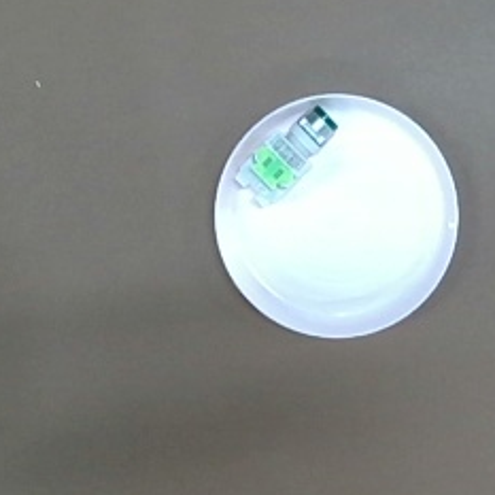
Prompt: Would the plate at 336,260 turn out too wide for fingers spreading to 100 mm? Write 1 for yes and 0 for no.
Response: 1

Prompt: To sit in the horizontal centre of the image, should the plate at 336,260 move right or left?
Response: Left

